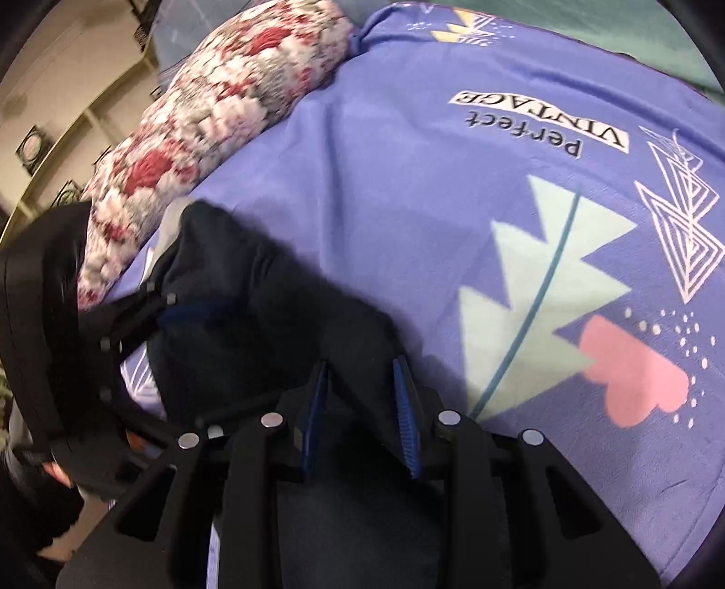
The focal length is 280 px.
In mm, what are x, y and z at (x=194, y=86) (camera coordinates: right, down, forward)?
(-270, -338, 298)

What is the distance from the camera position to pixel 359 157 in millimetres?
237

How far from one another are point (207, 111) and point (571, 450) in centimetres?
50.7

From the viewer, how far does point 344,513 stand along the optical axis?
105 millimetres

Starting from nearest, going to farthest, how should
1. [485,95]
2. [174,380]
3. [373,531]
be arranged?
[373,531]
[174,380]
[485,95]

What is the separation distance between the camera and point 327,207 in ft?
0.724

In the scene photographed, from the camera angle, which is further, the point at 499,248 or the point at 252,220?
the point at 252,220

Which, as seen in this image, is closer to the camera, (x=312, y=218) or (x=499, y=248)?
(x=499, y=248)

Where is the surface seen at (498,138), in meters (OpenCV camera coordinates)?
(0.109, -0.124, 0.180)

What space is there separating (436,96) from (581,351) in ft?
0.855

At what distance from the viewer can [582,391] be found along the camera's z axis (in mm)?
102

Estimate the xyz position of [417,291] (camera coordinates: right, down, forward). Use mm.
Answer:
(32, -1, 162)

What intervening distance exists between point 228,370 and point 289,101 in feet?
1.349

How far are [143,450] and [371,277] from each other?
0.518 ft

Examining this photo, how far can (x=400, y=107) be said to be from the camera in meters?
0.242

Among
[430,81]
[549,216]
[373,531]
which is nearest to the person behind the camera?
[373,531]

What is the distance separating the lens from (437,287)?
0.518 ft

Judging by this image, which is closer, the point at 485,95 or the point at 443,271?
the point at 443,271

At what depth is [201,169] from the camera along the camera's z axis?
0.329 metres

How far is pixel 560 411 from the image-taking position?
10.3 centimetres

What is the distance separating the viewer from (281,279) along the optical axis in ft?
0.569

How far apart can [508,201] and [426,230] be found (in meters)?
0.061

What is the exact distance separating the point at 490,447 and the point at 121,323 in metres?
0.196
